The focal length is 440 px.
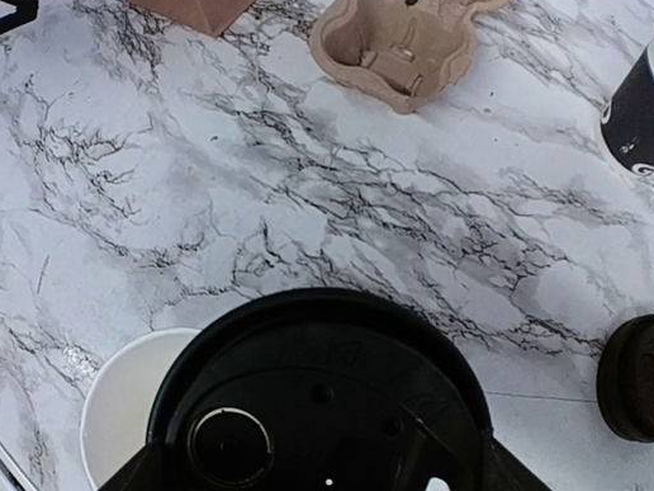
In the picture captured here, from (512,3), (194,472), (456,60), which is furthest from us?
(512,3)

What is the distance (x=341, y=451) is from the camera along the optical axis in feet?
0.278

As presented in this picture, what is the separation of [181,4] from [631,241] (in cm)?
39.7

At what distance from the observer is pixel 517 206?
0.924ft

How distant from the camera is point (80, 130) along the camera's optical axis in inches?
11.80

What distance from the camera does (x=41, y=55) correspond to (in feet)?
1.063

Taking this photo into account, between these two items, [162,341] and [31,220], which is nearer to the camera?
[162,341]

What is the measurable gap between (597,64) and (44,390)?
1.689 ft

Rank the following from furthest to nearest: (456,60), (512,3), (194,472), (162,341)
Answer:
(512,3) → (456,60) → (162,341) → (194,472)

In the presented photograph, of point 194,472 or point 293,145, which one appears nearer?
point 194,472

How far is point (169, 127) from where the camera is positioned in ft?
0.978

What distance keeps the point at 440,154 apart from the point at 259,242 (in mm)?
137

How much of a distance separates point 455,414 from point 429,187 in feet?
0.704

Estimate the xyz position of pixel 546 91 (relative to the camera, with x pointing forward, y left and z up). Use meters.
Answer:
(0.308, -0.178, 0.123)

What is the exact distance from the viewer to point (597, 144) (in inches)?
11.66

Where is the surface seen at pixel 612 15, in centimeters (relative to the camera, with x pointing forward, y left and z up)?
(33.8, -29.3, 23.2)

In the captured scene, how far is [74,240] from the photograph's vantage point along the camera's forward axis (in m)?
0.276

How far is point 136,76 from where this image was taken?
0.312 metres

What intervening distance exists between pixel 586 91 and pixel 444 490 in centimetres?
34.9

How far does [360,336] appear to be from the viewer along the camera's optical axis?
0.313 ft

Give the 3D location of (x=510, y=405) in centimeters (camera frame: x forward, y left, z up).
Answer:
(24.7, -11.6, -10.0)

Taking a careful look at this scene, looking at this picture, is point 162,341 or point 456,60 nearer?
point 162,341

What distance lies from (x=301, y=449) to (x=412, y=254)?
0.201 metres
